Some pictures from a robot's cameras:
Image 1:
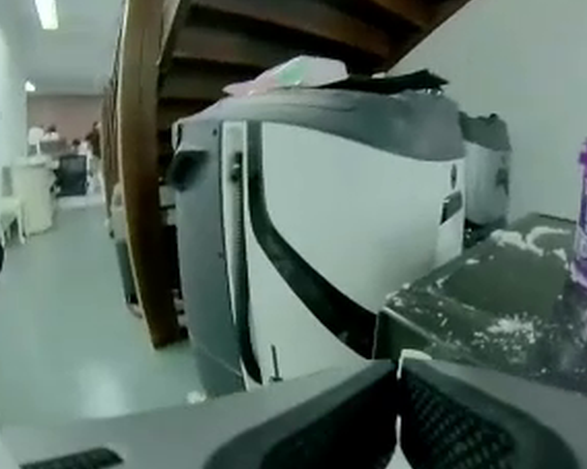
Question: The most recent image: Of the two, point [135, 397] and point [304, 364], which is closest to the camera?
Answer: Point [304, 364] is the nearer one.

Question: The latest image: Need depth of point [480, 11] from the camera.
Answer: Close to 115.2 cm.

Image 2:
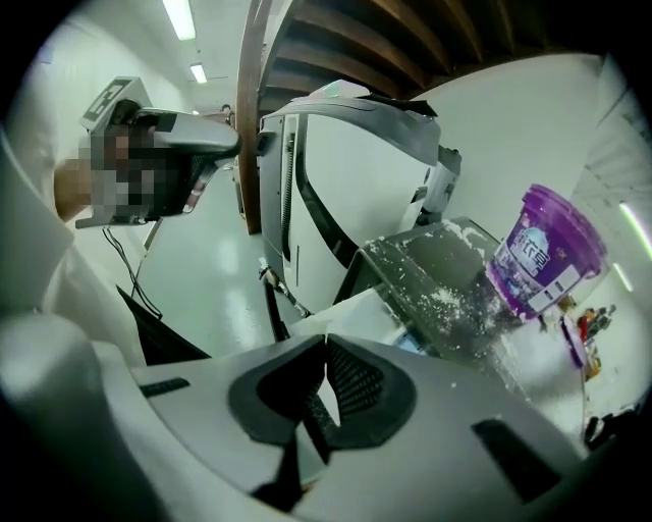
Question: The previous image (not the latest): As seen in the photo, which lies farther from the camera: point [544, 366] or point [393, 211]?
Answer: Point [393, 211] is farther.

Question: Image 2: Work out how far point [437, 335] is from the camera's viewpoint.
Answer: 10.6 cm or so.

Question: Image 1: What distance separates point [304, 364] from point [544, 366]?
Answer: That's roughly 48.3 cm.

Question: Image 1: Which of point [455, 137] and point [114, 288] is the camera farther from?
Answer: Point [114, 288] is farther.

